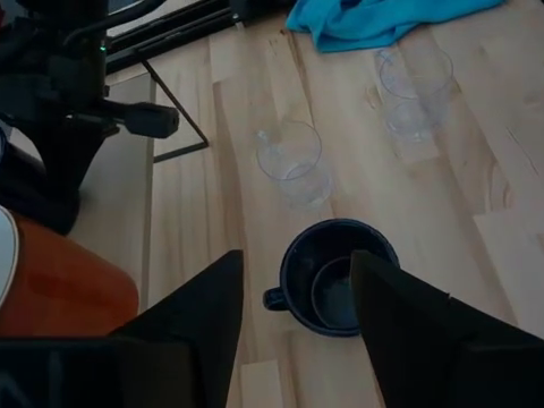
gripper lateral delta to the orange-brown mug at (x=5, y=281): 15 cm left.
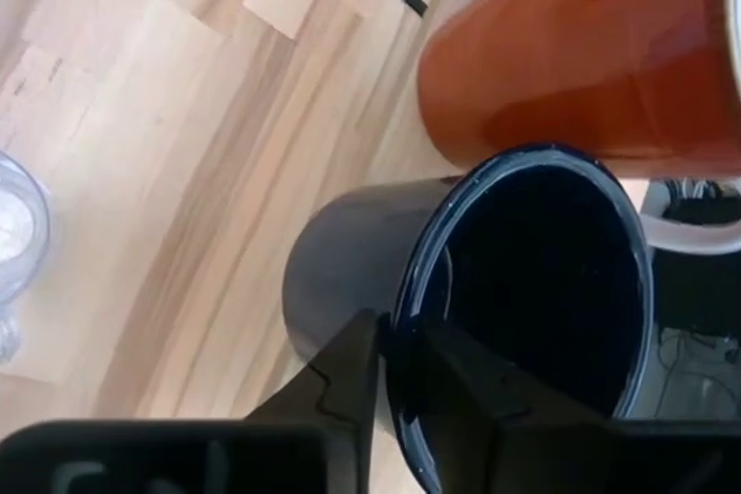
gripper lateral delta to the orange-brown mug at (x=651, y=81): 7 cm right.
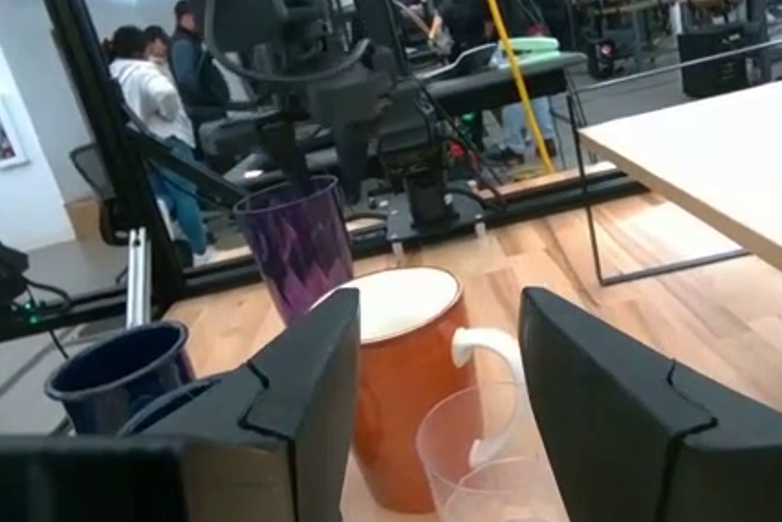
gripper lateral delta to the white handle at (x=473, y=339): 3 cm right.
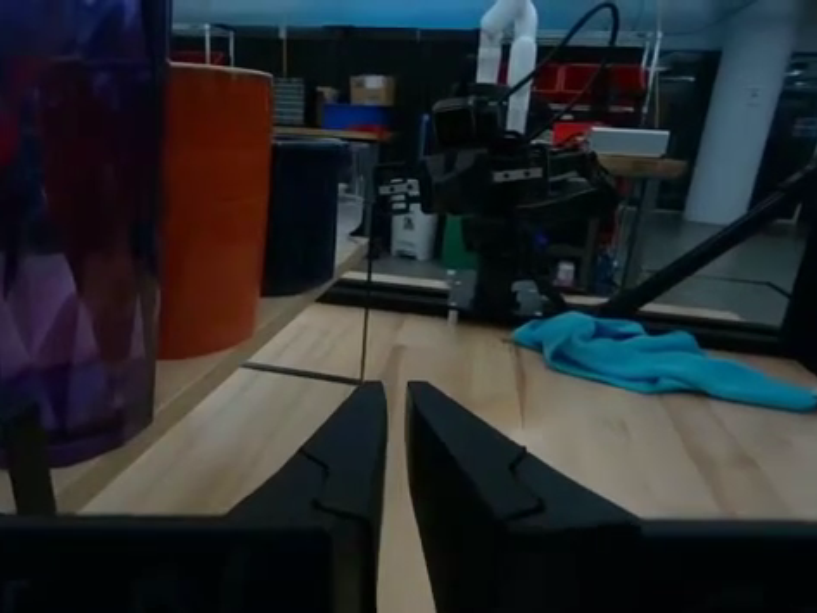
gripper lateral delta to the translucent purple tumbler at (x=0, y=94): 9 cm left.
